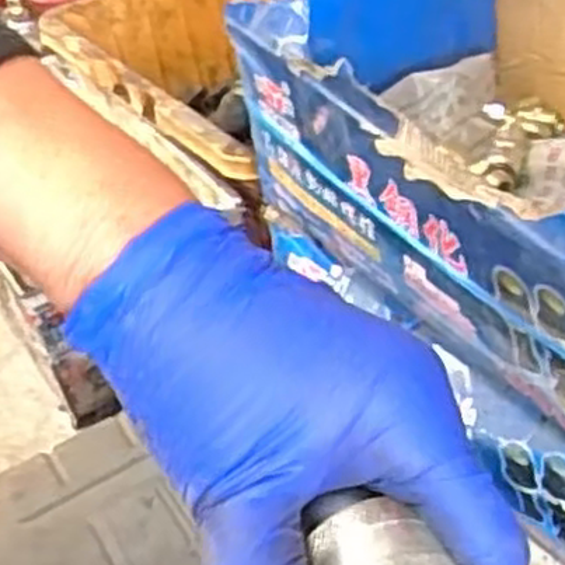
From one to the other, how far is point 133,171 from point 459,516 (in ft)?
0.412

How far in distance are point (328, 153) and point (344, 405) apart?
0.298 meters

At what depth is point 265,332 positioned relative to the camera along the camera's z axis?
10.17 inches

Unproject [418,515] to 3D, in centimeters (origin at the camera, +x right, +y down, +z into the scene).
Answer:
(3.5, 6.0, 25.2)

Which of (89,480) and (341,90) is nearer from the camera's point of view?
(341,90)

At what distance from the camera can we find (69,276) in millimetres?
268

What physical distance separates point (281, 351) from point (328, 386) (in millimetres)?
15

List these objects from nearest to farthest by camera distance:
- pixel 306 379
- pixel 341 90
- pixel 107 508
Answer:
1. pixel 306 379
2. pixel 341 90
3. pixel 107 508

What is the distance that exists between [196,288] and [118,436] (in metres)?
0.367

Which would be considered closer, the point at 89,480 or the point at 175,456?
the point at 175,456

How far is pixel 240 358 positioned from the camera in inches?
10.10

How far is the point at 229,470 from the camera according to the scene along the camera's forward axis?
252mm

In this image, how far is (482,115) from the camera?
2.025ft

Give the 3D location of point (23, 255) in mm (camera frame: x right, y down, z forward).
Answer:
(-66, -6, 270)

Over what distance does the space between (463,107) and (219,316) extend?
39.9 centimetres

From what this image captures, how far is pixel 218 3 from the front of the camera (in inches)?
39.58

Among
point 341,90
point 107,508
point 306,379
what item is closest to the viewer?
point 306,379

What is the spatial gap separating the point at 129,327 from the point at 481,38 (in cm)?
47.3

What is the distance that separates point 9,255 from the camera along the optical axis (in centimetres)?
27.4

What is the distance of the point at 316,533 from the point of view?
256 mm

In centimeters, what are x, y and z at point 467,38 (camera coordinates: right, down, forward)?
(12.5, -16.4, 66.8)

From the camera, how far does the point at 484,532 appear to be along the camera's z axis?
0.801 ft

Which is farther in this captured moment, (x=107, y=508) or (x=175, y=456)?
(x=107, y=508)
